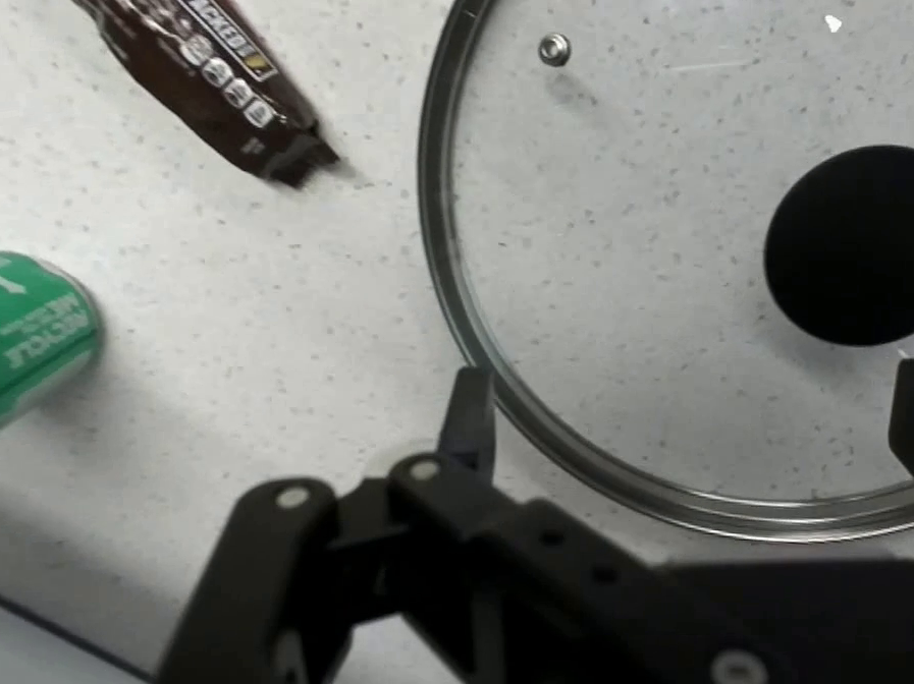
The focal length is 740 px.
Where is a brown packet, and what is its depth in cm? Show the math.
Position in the image: (200, 73)
Edge pixels: (143, 88), (233, 3)
Size in the image = sqrt((233 - 143)^2 + (88 - 3)^2) = 124 px
Physical size: about 4.0 cm
Distance from the camera = focal length * physical size / size in the image = 740 * 4.0 / 124 = 23.9 cm
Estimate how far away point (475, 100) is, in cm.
26.1
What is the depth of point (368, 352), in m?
0.300
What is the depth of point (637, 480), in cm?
31.0
